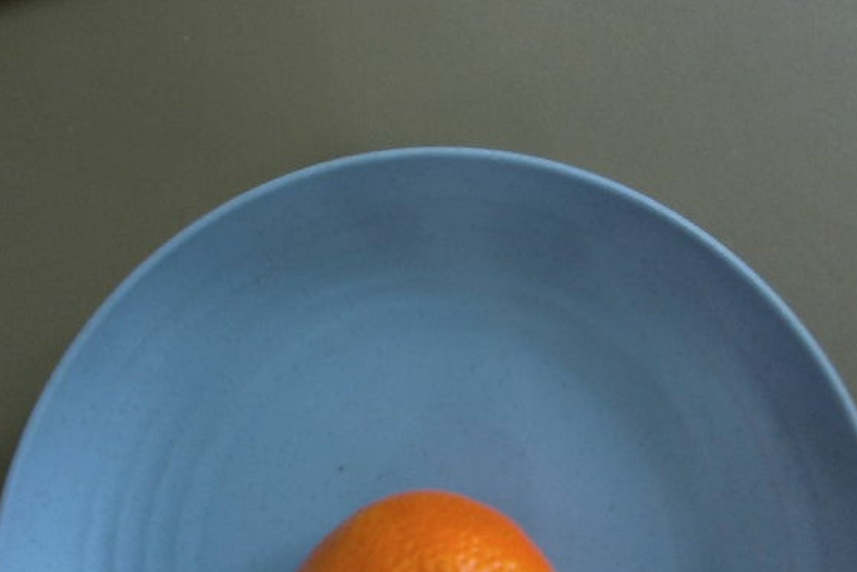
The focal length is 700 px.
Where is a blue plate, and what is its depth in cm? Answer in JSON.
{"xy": [494, 327], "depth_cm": 20.2}
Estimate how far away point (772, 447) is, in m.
0.19
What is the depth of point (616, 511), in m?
0.19
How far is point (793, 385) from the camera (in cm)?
18.4
